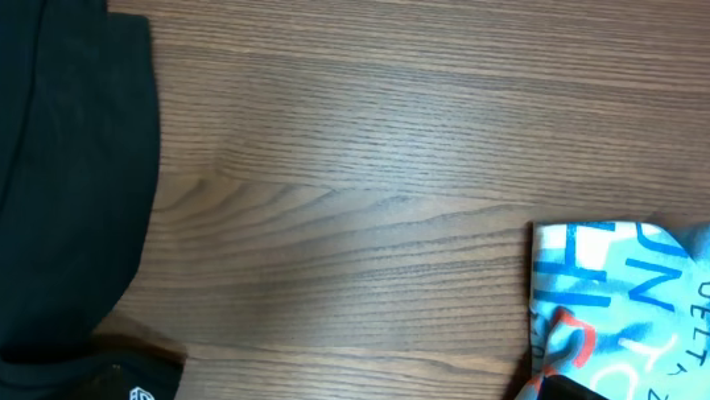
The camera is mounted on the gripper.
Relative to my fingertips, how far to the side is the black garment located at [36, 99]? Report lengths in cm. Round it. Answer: Left by 20 centimeters
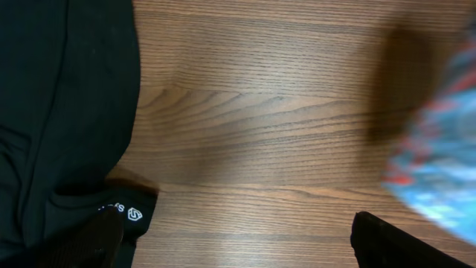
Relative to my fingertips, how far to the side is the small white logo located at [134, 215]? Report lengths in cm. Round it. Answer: Left by 13 centimeters
